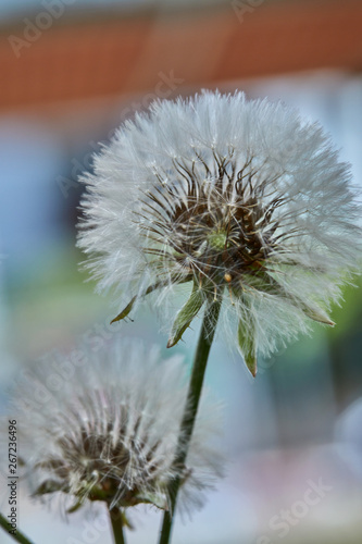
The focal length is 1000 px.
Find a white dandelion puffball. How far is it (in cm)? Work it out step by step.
Location: (224, 218)
Opposite edges: (83, 176), (357, 261)
Apparent size = sqrt((357 - 83)^2 + (261 - 176)^2) = 287 px
Real size ≈ 4.1 cm
Distance = focal length * real size / apparent size = 1000 * 4.1 / 287 = 14.3 cm
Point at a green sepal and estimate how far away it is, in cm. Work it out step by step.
Location: (144, 295)
Opposite edges: (111, 321), (189, 276)
Apparent size = sqrt((189 - 111)^2 + (321 - 276)^2) = 90 px
Real size ≈ 1.3 cm
Distance = focal length * real size / apparent size = 1000 * 1.3 / 90 = 14.4 cm
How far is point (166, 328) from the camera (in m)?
0.140
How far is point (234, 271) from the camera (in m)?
0.140
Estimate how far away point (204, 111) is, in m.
0.144
